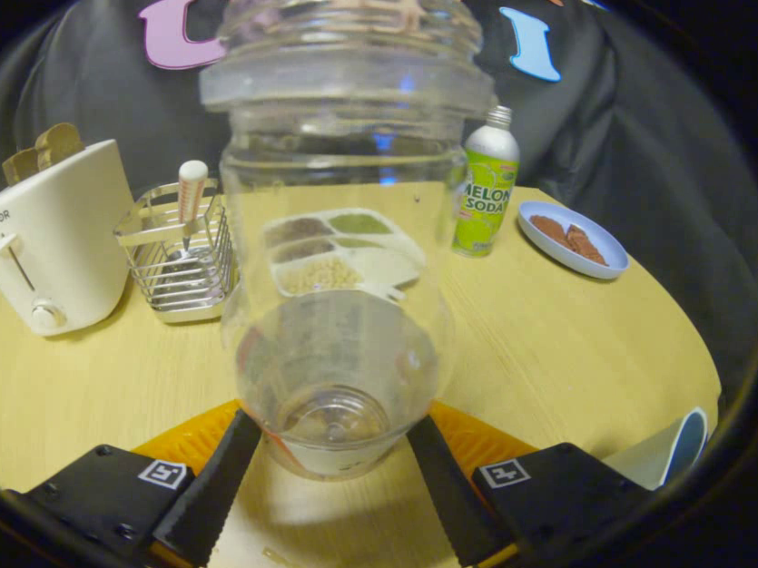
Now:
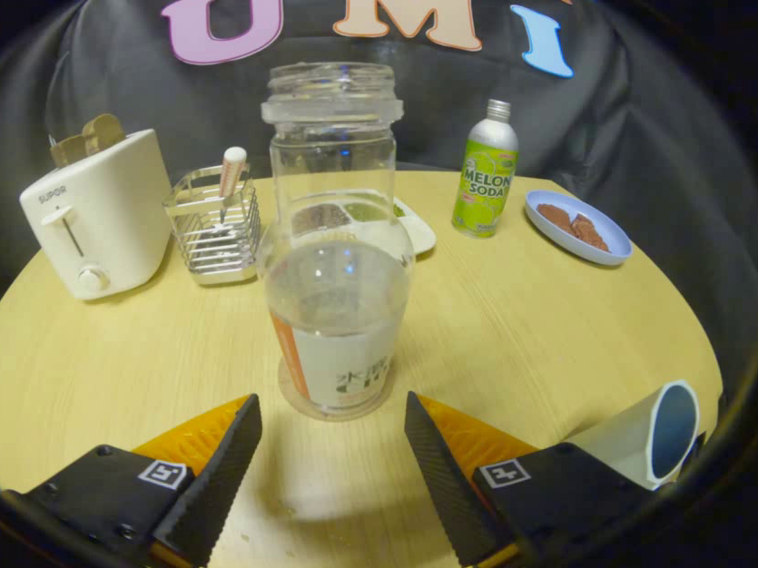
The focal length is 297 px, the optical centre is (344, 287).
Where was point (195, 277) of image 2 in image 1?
[159, 314]
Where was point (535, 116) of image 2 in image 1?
[525, 123]
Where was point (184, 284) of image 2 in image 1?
[148, 322]
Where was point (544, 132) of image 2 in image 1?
[533, 138]
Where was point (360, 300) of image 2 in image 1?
moved
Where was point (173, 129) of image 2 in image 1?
[144, 143]
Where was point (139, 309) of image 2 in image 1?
[101, 349]
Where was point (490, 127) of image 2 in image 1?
[490, 135]
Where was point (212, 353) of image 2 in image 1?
[183, 407]
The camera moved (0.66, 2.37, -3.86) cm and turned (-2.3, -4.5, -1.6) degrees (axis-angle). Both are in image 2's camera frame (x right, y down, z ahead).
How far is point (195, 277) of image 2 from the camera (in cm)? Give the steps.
Match in image 1: (159, 314)
Lens distortion: too large to triangulate
Depth ≈ 26.5 cm
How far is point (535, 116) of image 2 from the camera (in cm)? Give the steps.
Match in image 1: (525, 123)
Lens distortion: too large to triangulate
Depth ≈ 54.5 cm
